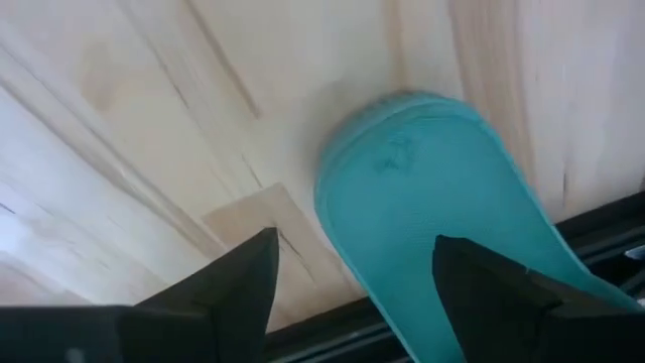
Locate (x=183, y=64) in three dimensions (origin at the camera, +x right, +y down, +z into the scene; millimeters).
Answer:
(-48, -41, 113)

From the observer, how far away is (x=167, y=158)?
13.3 centimetres

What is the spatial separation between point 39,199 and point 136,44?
0.083 metres

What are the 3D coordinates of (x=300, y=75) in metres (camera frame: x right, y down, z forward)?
(-0.008, -0.040, 0.120)

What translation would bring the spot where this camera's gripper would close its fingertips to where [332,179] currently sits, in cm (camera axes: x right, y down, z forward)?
(-0.7, -2.0, 2.1)

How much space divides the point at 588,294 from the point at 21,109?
6.81 inches

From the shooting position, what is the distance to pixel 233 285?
6.7 cm

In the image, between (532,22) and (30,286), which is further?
(30,286)

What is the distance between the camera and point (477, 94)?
0.437 feet

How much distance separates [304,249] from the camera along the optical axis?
0.171 m

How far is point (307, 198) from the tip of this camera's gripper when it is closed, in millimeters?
48

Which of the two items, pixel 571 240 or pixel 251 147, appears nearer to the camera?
pixel 251 147

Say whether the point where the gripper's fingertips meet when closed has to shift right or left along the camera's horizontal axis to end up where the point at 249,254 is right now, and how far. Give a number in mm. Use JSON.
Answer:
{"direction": "left", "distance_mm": 29}

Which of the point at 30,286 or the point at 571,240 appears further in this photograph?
the point at 571,240

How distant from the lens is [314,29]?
0.368ft

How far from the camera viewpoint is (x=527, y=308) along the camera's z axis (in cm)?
6.2

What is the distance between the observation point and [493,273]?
0.072 meters

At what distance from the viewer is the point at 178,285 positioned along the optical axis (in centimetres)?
6.7

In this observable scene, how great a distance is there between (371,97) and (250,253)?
0.257 feet

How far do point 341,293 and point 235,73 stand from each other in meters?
0.139

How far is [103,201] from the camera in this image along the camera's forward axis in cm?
14.0

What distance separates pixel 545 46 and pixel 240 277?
13.9cm

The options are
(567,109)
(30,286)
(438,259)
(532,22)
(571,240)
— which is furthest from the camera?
(571,240)

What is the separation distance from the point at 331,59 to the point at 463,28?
4.9 centimetres

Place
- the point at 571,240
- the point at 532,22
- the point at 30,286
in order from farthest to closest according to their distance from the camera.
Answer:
the point at 571,240 > the point at 30,286 > the point at 532,22

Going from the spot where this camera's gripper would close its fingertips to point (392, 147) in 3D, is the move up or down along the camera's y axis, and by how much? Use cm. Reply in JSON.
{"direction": "up", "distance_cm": 3.2}

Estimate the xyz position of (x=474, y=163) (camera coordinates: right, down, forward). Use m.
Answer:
(0.062, -0.008, 0.135)
